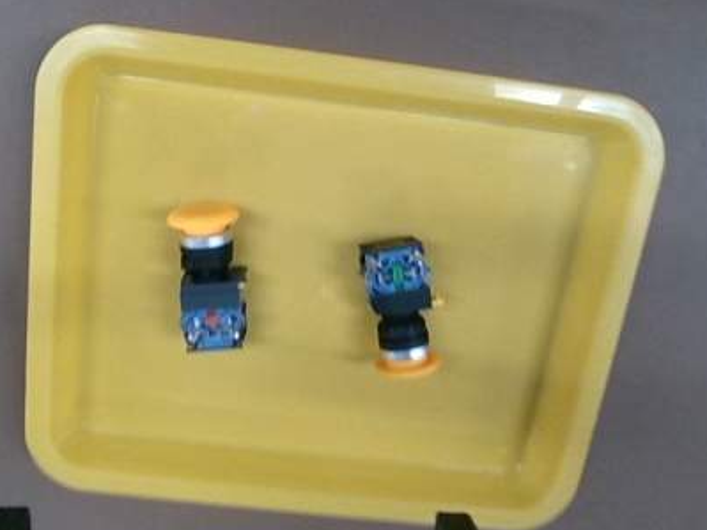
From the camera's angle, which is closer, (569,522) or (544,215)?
(544,215)

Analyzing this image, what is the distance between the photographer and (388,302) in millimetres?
385

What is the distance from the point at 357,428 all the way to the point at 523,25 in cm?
25.5

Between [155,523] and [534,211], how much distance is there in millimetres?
307

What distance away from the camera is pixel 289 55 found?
34.8 centimetres

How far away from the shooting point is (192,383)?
0.414m

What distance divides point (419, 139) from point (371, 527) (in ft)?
0.823

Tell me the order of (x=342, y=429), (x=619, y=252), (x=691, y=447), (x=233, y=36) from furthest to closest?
(x=691, y=447), (x=342, y=429), (x=619, y=252), (x=233, y=36)

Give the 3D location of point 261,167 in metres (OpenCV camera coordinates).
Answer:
(-0.053, -0.055, 0.388)

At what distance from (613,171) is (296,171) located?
17.9 cm

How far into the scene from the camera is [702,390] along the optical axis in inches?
17.93

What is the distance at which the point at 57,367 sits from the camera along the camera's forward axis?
38.0 centimetres

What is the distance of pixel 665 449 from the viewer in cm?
46.3

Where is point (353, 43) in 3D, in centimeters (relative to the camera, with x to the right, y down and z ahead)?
(-0.1, -12.1, 37.8)

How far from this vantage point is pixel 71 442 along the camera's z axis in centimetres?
39.8

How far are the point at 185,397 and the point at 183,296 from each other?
0.264 feet

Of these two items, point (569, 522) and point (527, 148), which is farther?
point (569, 522)

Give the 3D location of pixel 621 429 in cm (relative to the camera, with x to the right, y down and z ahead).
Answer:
(17.0, 10.6, 45.5)

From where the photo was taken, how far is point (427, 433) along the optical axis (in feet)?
1.449

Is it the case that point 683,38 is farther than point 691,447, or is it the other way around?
point 691,447

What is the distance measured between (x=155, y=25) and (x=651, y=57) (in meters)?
0.275

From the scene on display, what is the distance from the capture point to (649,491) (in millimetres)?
469

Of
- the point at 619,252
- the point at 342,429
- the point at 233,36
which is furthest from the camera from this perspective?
the point at 342,429
